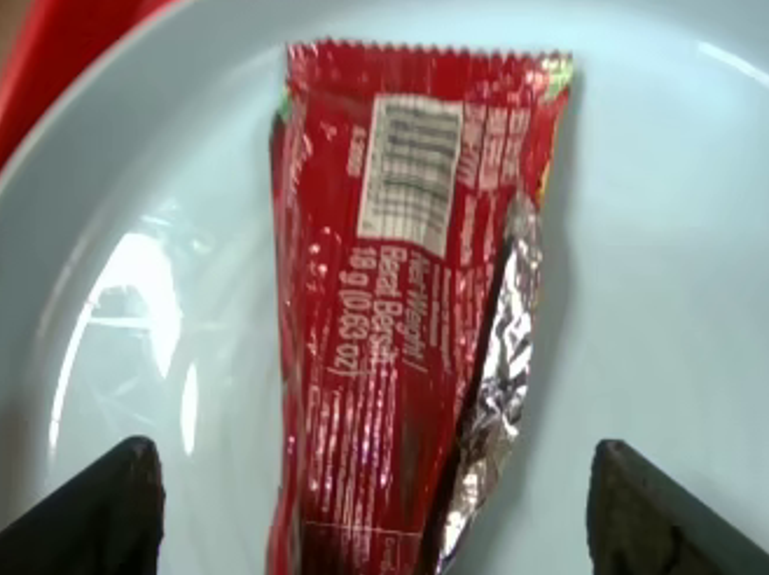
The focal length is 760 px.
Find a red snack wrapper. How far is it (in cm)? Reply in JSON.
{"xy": [414, 129], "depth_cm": 14.2}
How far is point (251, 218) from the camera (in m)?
0.154
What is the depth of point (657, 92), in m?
0.149
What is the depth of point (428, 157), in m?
0.141
